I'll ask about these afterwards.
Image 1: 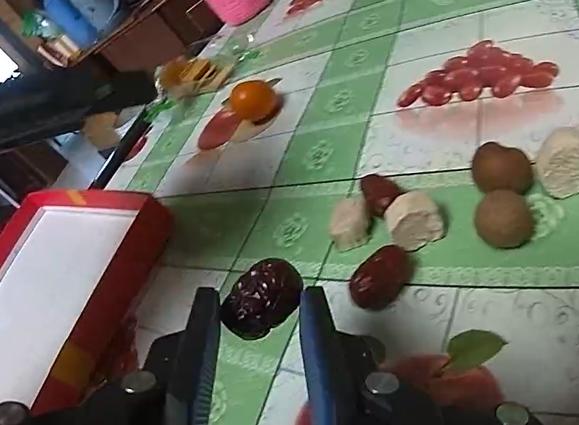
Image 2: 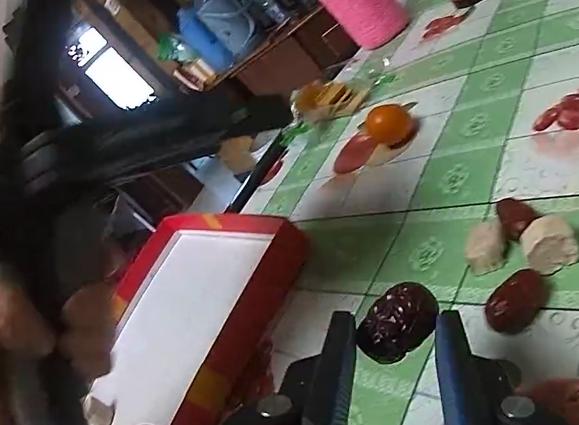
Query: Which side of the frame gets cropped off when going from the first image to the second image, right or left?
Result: right
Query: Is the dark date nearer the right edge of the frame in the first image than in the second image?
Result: no
